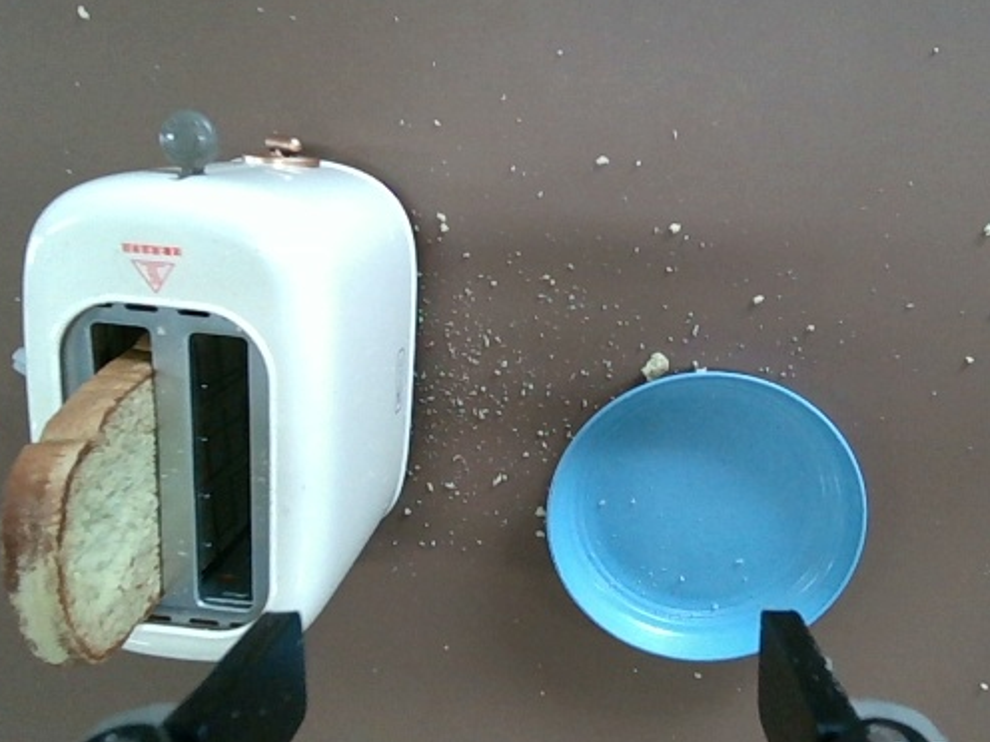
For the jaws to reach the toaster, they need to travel 0.116 m to the left, 0.075 m up and 0.147 m forward.
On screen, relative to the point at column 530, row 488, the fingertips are lower.
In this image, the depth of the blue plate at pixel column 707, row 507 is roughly 0.493 m.
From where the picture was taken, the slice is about 0.276 m away.
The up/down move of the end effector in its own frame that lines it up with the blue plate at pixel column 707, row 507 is 0.076 m down.
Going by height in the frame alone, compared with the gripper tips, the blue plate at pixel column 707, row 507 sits higher.
